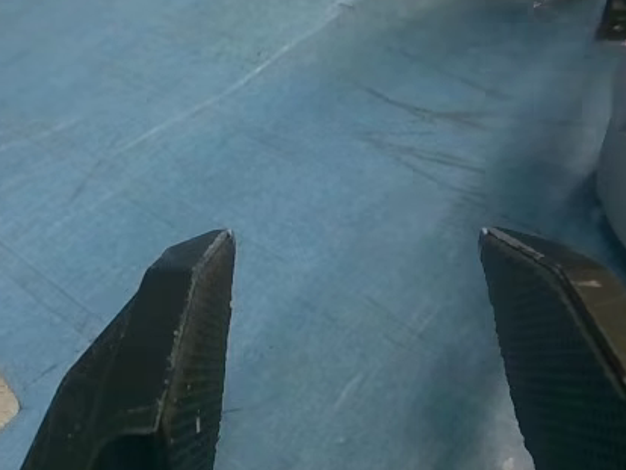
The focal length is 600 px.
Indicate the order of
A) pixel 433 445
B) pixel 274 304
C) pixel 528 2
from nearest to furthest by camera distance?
pixel 433 445 < pixel 274 304 < pixel 528 2

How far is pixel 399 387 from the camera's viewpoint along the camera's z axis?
5.14 inches

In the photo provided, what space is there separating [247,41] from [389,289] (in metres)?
0.12

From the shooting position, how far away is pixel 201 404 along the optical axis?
0.08m

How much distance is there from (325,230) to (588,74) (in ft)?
0.35

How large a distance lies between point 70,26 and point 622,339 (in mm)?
248

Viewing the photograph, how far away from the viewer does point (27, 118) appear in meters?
0.21

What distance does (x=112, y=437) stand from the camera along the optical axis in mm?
61

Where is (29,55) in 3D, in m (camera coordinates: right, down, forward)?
(-0.116, -0.074, 0.236)

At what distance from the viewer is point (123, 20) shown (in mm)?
245

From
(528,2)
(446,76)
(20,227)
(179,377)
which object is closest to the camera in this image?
(179,377)

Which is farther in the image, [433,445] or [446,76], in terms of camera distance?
[446,76]

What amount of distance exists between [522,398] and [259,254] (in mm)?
77

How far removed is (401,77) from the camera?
201 mm

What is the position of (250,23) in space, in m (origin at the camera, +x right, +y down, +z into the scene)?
(-0.025, -0.085, 0.234)

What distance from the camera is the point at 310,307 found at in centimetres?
14.5

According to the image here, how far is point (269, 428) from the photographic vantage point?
0.13 meters

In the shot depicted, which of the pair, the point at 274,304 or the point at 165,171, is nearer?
the point at 274,304

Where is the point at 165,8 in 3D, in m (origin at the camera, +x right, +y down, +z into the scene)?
(-0.063, -0.098, 0.249)

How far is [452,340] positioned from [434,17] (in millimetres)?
139

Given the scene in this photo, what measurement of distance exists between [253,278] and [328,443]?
0.05 m

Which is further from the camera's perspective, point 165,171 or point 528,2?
point 528,2

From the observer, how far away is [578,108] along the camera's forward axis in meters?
0.18
